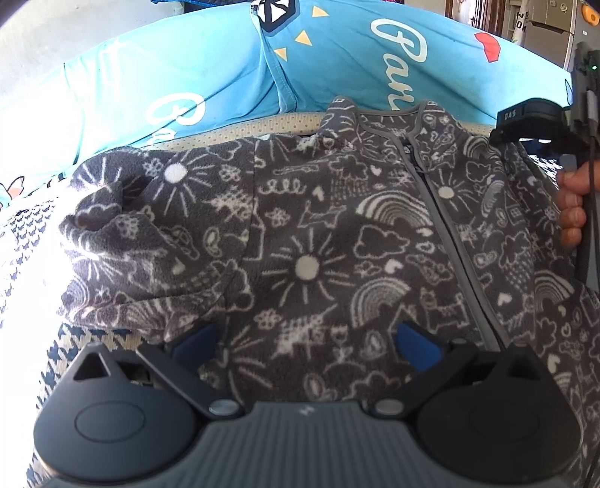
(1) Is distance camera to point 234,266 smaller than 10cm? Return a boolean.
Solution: False
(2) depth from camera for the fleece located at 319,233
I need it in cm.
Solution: 19.2cm.
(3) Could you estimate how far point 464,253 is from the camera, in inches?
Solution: 7.2in.
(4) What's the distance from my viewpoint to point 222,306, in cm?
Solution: 15.1cm.
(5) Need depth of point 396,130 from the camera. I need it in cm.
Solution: 28.2cm.
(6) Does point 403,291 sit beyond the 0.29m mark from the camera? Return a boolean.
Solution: False
